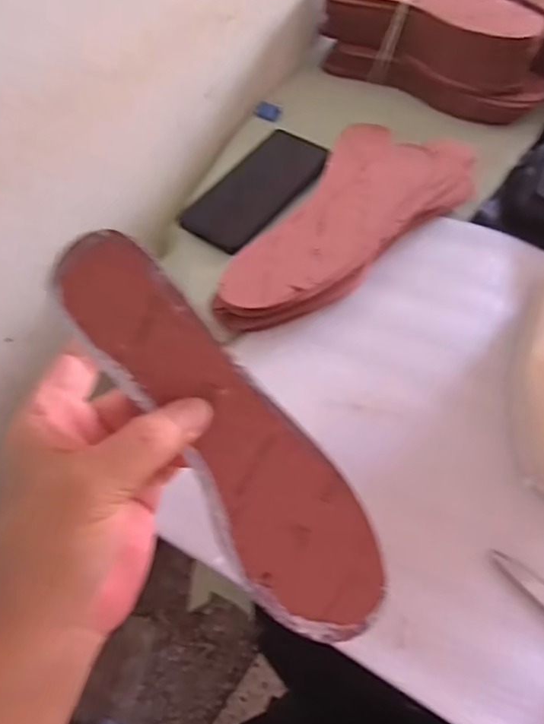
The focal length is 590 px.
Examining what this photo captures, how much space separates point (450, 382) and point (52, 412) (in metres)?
0.291

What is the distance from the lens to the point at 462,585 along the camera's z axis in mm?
353

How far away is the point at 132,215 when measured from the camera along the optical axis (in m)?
0.615

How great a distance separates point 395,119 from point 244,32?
0.191 meters

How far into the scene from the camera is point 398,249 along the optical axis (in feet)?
1.719

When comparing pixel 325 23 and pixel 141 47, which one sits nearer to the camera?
pixel 141 47

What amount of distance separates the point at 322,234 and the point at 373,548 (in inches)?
11.53

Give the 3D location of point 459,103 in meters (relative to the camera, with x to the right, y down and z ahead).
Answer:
(0.205, -0.283, 0.643)

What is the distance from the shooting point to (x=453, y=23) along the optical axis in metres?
0.594

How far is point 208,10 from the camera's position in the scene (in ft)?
1.788

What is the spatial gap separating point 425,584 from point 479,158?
0.444 meters

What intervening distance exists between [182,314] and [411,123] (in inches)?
20.20

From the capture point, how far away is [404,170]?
54.0cm

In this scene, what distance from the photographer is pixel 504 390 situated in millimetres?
430

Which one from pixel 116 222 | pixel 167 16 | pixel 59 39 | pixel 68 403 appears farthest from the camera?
pixel 116 222

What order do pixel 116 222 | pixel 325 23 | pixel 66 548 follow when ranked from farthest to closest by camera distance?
pixel 325 23, pixel 116 222, pixel 66 548

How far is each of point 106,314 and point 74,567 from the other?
0.347ft

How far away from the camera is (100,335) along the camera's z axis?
25.9cm

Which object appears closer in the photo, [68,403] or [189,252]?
[68,403]

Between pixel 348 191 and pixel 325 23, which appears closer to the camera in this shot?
pixel 348 191

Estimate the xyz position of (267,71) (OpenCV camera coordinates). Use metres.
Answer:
(-0.005, -0.326, 0.662)

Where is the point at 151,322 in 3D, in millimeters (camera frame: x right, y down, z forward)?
(-54, -17, 260)

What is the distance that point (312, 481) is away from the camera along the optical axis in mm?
279
